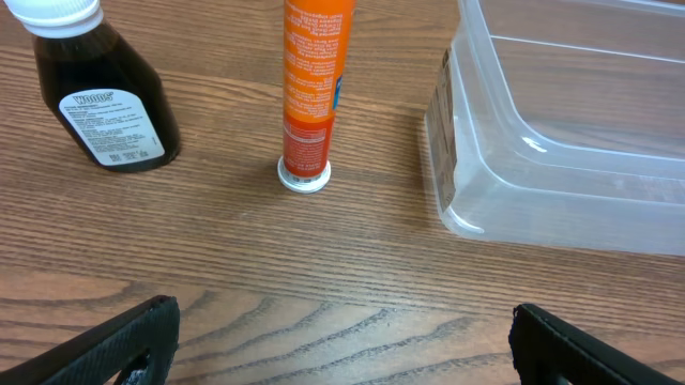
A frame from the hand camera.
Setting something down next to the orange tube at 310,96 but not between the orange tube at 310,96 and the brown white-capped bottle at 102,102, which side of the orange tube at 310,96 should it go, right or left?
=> right
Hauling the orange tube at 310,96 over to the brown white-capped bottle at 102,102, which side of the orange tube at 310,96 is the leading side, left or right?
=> left
